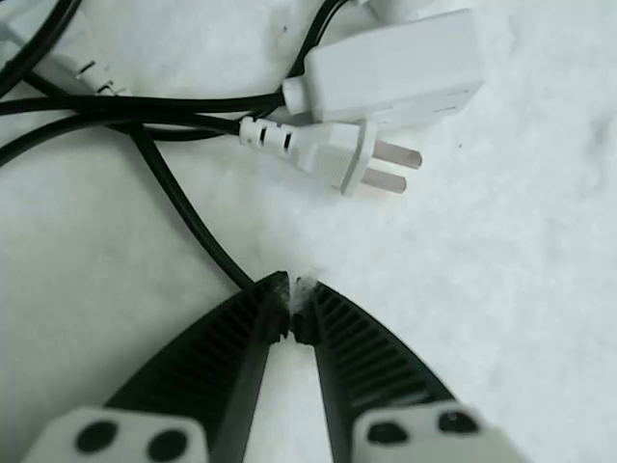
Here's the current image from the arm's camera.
depth from camera for the white socket block at pixel 395,68
I need it in centimeters.
approximately 12.8 cm
Which object lies further away from the lens, the spot at pixel 415,393 or the spot at pixel 417,343?
the spot at pixel 417,343
From where this photo was taken, how far away is the spot at pixel 168,353? I need it in centimeters.
approximately 9.7 cm
Find the distance between the white socket block at pixel 395,68 and the spot at pixel 90,422. I need it in centimeters.
approximately 11.4 cm
